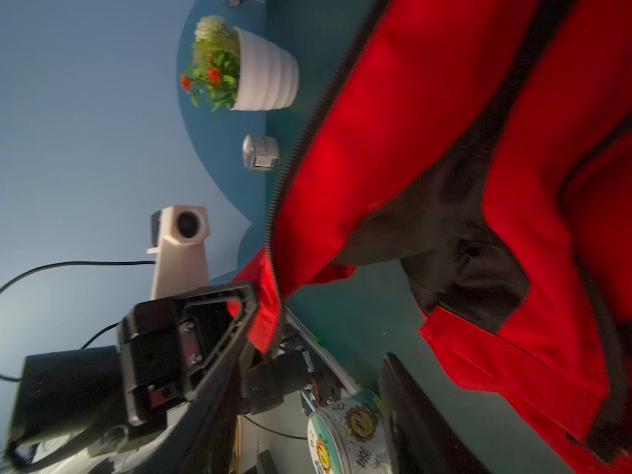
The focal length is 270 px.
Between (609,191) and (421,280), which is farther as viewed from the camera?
(421,280)

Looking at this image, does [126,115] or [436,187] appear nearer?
[436,187]

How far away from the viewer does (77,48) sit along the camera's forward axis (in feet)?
1.588

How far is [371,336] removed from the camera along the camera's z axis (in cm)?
37.6

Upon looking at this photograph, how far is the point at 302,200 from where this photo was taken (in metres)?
0.129

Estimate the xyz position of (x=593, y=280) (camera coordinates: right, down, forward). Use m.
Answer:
(0.145, 0.021, 0.148)

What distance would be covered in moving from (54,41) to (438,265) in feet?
2.472

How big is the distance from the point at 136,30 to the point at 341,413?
767mm

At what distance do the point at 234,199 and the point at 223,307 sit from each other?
0.556 m

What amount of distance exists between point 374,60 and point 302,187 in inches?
2.19

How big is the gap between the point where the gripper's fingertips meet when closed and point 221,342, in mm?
95

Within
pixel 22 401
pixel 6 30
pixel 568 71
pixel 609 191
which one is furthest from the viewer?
pixel 6 30

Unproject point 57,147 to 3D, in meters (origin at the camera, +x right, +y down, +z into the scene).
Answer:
(-0.524, -0.170, 0.502)

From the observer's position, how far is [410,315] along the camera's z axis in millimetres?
314

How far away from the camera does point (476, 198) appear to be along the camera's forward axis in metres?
0.154

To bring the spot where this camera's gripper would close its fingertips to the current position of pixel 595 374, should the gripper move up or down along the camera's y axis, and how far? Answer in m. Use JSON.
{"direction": "down", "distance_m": 0.024}

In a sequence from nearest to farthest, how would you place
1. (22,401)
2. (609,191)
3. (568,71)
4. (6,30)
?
(568,71), (609,191), (22,401), (6,30)

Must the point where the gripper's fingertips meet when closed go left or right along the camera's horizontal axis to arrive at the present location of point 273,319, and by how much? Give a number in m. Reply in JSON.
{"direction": "left", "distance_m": 0.021}

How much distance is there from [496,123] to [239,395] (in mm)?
161

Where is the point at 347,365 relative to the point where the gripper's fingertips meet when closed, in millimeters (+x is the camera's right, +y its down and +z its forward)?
(53, 142, 333)

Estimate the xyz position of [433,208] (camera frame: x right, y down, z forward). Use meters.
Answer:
(0.073, -0.017, 0.169)

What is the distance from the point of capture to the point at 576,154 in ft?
0.393

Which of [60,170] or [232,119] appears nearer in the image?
[60,170]

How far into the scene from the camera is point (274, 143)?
0.588 m

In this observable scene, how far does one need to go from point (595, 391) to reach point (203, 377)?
220mm

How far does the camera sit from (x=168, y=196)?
623 millimetres

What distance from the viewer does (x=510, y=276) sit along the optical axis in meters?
0.182
